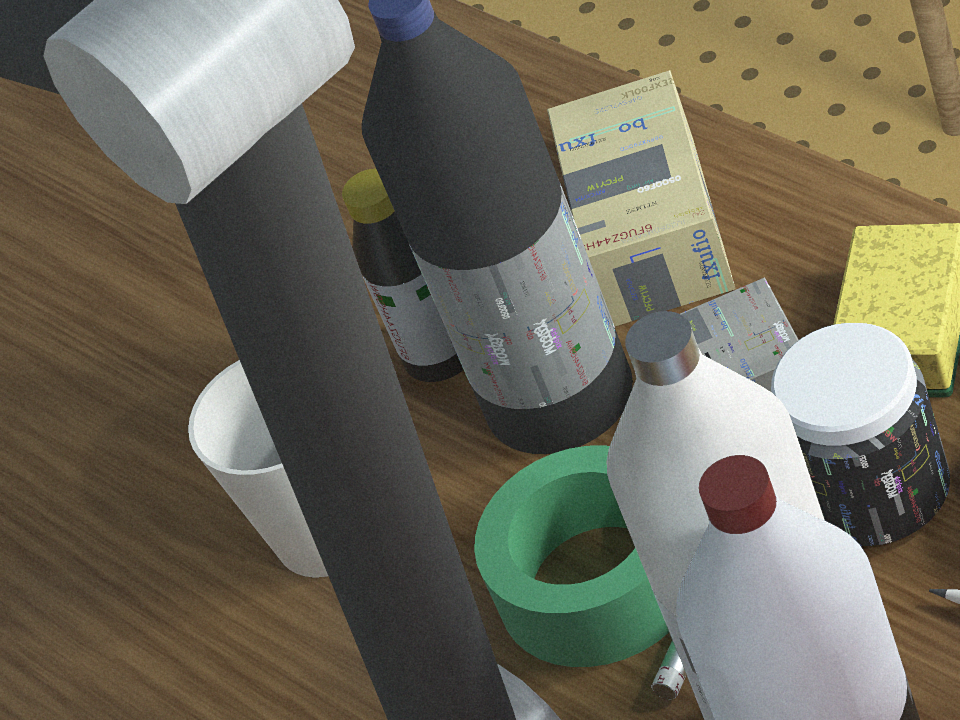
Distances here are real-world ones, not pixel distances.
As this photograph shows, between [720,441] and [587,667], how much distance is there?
1.005 feet

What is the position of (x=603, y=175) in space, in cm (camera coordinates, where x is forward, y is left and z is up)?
(185.4, -7.2, 10.7)

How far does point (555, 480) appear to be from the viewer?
172.5 cm

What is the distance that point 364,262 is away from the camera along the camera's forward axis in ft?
5.918

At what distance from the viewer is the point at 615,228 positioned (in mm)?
1822

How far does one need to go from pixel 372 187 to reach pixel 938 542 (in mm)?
371

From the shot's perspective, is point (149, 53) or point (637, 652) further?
point (637, 652)

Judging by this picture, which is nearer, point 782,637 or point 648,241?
point 782,637

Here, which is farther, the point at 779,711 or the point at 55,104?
the point at 55,104

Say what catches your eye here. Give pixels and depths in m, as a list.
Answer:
- bottle (492, 233): 1.677 m

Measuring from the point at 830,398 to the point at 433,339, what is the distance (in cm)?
29.2

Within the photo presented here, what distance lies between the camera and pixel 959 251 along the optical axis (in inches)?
69.63

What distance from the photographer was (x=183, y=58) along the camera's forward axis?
1094mm

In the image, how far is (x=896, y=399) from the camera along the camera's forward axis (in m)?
1.627

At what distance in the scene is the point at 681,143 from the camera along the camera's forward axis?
1853 millimetres

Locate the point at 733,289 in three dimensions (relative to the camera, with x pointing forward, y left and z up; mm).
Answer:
(1847, -147, 41)

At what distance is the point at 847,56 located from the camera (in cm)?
314.6

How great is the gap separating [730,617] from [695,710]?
0.304 m
